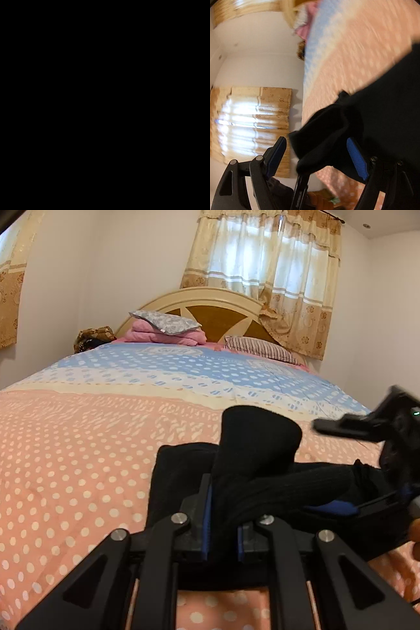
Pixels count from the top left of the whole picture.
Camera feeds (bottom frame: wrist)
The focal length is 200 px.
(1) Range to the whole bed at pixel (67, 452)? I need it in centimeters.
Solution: Roughly 21.2 cm.
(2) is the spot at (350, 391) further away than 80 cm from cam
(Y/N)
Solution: Y.
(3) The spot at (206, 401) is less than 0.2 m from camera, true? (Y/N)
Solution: N.
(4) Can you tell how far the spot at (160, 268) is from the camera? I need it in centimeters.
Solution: The spot at (160, 268) sits about 135.1 cm away.
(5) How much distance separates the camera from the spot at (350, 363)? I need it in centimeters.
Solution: Around 162.2 cm.
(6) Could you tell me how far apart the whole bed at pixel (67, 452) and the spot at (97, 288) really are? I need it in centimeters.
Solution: Around 196.3 cm.
